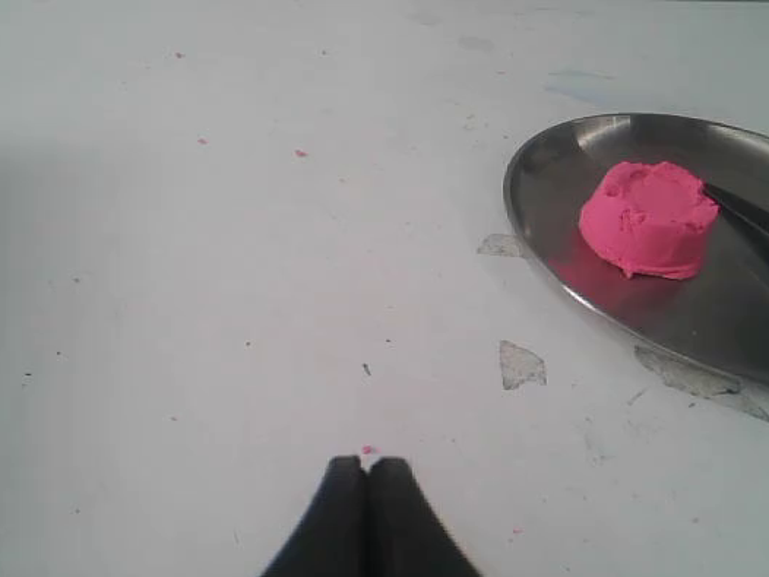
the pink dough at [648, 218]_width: 2.4 inches
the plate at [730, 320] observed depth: 14.4 inches
